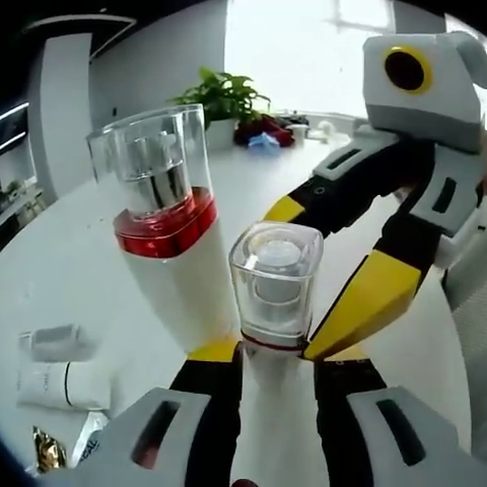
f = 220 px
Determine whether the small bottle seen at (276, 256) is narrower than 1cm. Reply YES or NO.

NO

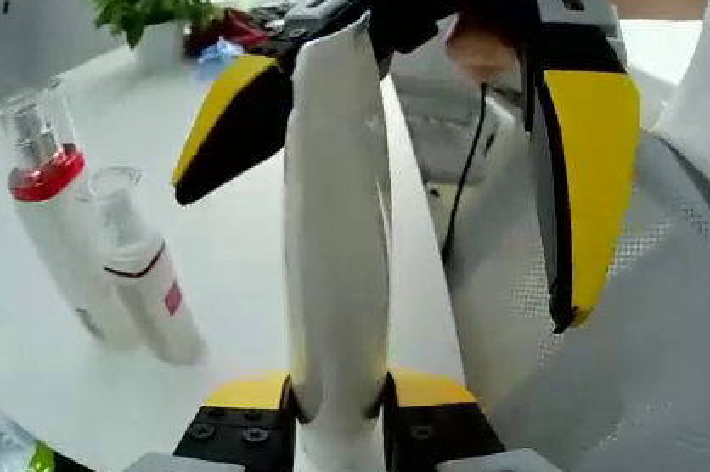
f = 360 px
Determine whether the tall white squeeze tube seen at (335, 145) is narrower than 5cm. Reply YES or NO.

YES

